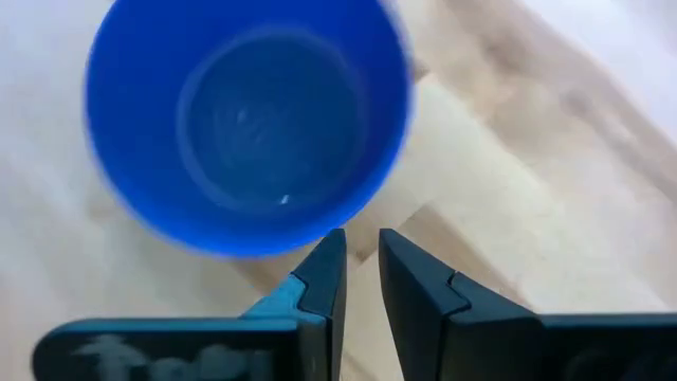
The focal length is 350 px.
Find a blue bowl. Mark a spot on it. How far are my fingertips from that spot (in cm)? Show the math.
Where the fingertips would meet: at (370, 247), depth ≈ 10.9 cm
Blue bowl: at (248, 91), depth ≈ 16.0 cm
Forward = object depth - fingertip depth = 16.0 - 10.9 = 5.1 cm
Right of the fingertips ≈ -5.2 cm
Down from the fingertips ≈ -6.4 cm
Straight-line distance = sqrt(forward^2 + right^2 + down^2) = sqrt(5.1^2 + (-5.2)^2 + (-6.4)^2) = 9.7 cm
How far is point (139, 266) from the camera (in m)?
0.17
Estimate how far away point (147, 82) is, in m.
0.14
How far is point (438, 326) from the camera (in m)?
0.06
